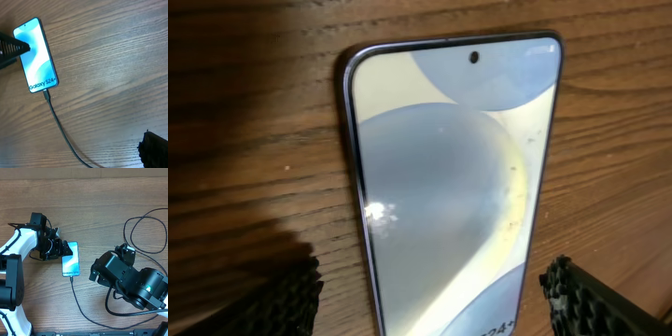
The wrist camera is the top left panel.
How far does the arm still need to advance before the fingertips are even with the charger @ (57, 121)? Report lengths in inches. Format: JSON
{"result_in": 7.9}

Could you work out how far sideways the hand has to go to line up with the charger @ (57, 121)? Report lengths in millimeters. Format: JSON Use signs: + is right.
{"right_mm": -29}

